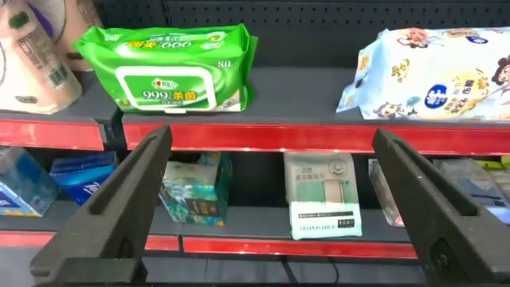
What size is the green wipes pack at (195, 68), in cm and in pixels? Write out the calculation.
Physical size ≈ 18.7 cm
Endpoints: (95, 70), (250, 68)
Size in the image = √((250 - 95)² + (70 - 68)²) = 155 px
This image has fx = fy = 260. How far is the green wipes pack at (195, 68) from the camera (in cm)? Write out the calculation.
Depth = focal length × physical size / size in the image = 260 × 18.7 / 155 = 31.4 cm
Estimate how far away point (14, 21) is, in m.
0.291
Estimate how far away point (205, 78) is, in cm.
31.5
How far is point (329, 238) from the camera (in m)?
0.649
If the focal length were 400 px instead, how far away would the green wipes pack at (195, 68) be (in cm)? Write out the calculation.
Depth = focal length × physical size / size in the image = 400 × 18.7 / 155 = 48.3 cm
